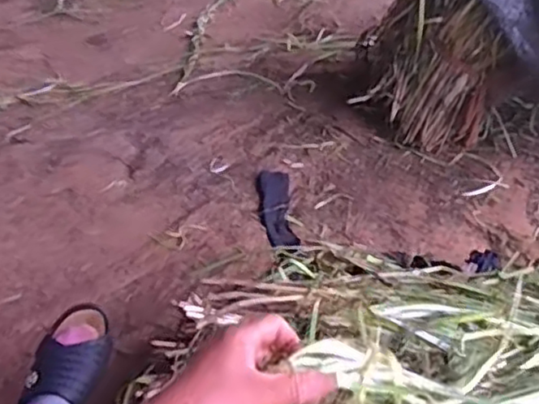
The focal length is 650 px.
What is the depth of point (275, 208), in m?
1.17
